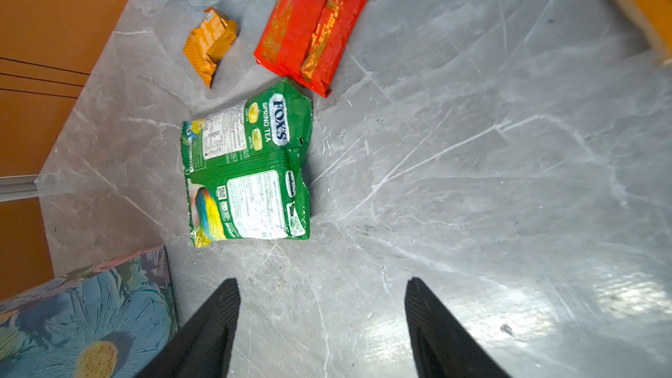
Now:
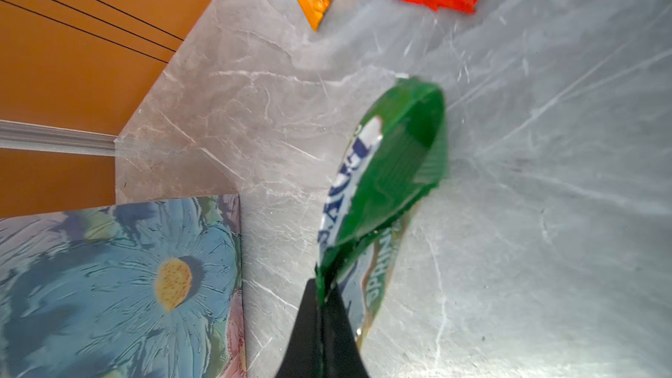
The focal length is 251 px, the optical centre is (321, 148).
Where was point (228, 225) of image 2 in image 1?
[155, 282]
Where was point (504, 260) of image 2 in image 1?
[362, 305]
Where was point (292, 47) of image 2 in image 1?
[192, 101]
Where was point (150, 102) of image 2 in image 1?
[65, 143]
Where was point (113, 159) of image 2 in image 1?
[37, 200]
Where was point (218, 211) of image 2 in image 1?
[142, 272]
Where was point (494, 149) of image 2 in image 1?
[351, 216]
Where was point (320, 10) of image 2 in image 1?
[208, 73]
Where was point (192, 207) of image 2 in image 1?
[111, 279]
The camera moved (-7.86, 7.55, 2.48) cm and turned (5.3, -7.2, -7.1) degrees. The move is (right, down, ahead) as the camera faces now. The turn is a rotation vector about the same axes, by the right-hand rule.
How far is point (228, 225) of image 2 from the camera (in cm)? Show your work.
In image 1: (155, 282)
Lens distortion: small, but non-square pixels can throw off triangulation
Depth by eye ≈ 29.8 cm
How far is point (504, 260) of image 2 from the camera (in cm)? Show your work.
In image 1: (362, 305)
Lens distortion: small, but non-square pixels can throw off triangulation
Depth by eye ≈ 16.5 cm
